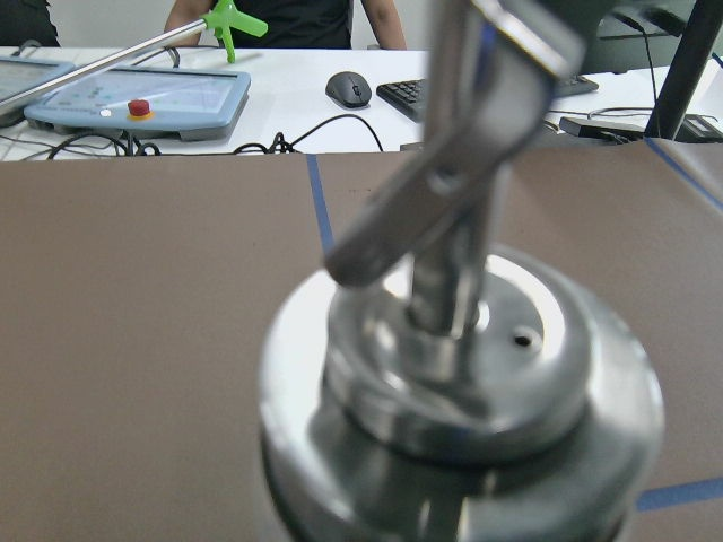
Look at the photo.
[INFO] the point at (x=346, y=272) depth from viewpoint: 117 mm
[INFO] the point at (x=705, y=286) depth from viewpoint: 421 mm
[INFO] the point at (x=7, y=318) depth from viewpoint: 339 mm
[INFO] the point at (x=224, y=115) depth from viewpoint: 766 mm
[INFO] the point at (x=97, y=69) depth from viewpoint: 851 mm
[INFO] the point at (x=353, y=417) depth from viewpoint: 127 mm
